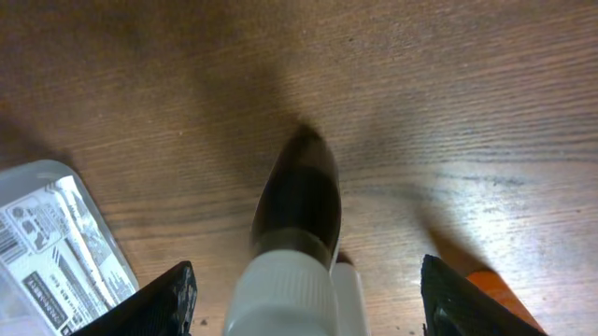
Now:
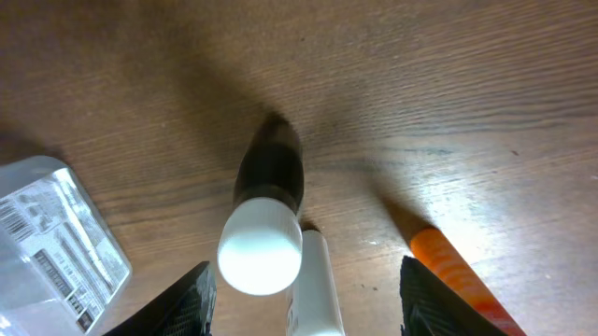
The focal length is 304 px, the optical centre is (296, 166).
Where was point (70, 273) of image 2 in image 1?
[66, 298]
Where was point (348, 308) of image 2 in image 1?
out of view
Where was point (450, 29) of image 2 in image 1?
[540, 32]
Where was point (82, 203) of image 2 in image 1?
[88, 215]
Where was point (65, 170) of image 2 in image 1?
[72, 177]
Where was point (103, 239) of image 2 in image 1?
[108, 256]
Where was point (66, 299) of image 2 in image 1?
[58, 330]
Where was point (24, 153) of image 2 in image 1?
[31, 155]
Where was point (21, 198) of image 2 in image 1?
[14, 211]
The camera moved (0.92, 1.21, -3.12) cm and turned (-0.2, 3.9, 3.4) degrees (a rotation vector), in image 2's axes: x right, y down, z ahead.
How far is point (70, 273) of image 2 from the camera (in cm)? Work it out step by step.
In image 1: (66, 298)
Lens distortion: small
With the camera's turn undone = (66, 298) rotated by (0.2, -3.9, -3.4) degrees = (41, 319)
Disparity in y = 319 - 273 = 46 px
Pixels from centre = 319 - 166 = 153 px
Depth = (focal length * move down - pixels from centre * move ahead) / disparity = (304 * 1.21 - 153 * (-3.12)) / 46 = (367.84 - (-477.36)) / 46 = 845.2 / 46 = 18.4 cm
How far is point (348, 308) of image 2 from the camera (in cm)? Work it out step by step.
In image 1: out of view, so can't triangulate
Estimated depth: about 25.9 cm
